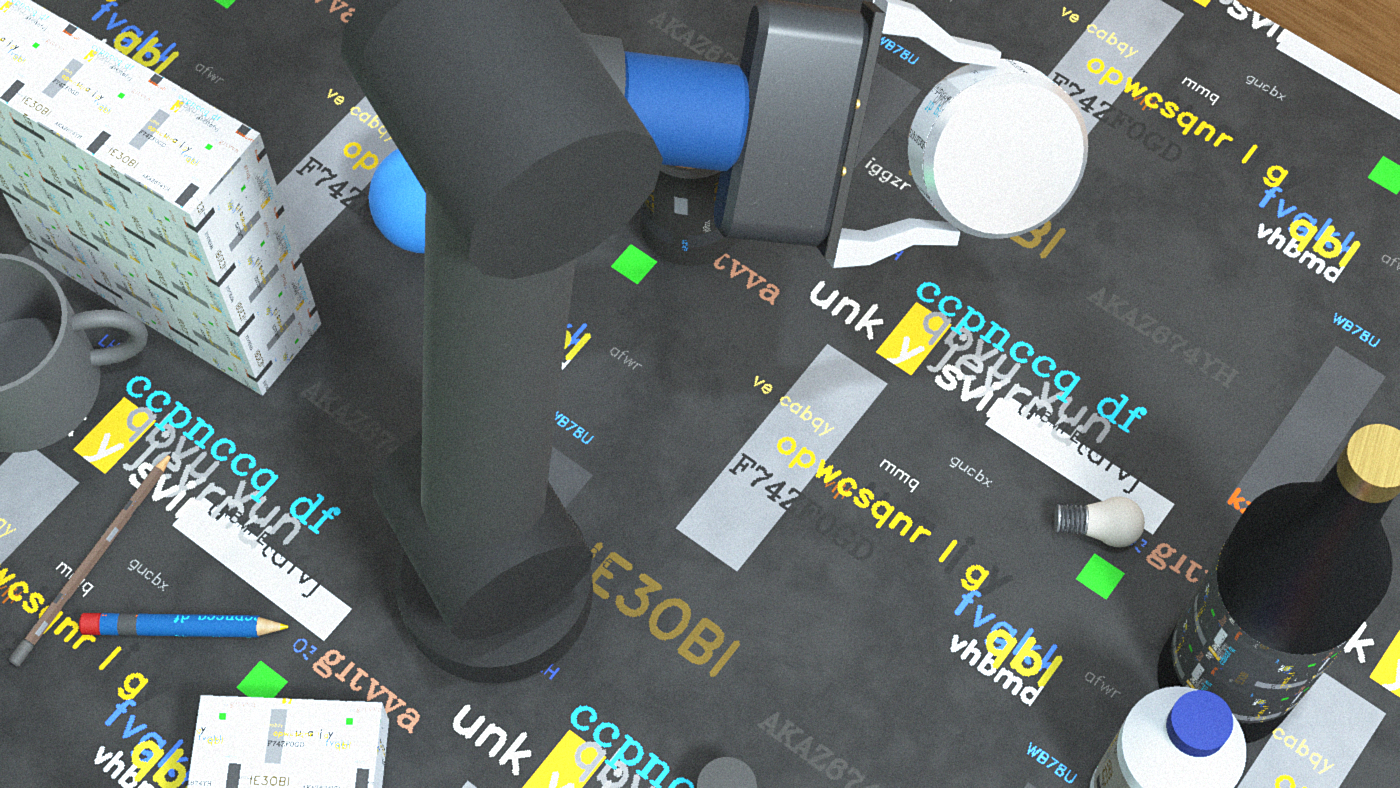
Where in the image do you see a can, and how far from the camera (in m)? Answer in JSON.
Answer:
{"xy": [997, 149], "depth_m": 1.057}

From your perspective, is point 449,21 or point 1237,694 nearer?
point 449,21

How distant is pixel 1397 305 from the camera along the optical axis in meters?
1.31

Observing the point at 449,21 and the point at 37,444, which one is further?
the point at 37,444

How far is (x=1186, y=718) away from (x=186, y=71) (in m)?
0.75

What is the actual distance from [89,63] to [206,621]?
311mm

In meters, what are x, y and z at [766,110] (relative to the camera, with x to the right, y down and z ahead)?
(0.032, -0.135, 1.028)

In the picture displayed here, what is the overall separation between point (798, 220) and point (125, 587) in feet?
1.49

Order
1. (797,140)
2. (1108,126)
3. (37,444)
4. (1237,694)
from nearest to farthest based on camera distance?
(797,140)
(1237,694)
(37,444)
(1108,126)

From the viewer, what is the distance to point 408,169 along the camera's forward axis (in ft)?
4.16

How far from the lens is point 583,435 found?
1.27 metres

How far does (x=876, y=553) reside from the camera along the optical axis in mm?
1235

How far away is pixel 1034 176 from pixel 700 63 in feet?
0.58

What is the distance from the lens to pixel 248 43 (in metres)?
1.39

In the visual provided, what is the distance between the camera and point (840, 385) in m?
1.28

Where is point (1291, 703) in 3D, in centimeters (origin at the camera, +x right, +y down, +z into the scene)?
(31.0, 16.2, 113.4)

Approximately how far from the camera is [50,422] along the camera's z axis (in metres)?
1.24

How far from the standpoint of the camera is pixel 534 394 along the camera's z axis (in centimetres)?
96.3
